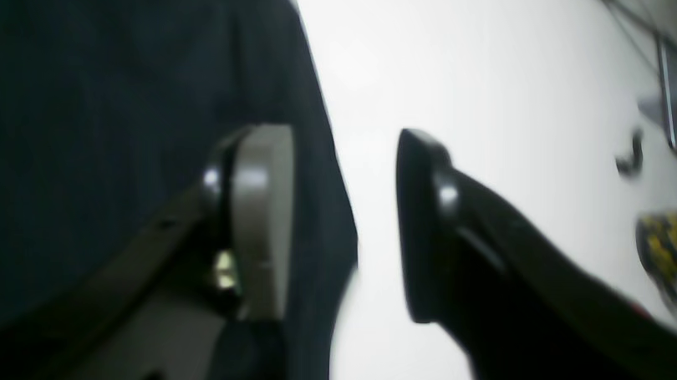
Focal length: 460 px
Between the spot at column 323, row 76 and the spot at column 119, row 90, the more distant from the lens is the spot at column 323, row 76.
In this image, the depth of the shirt seen at column 10, row 83 is roughly 18.5 centimetres.
Depth-wise, the spot at column 435, row 21 exceeds the spot at column 27, row 48 by 21.0 centimetres.
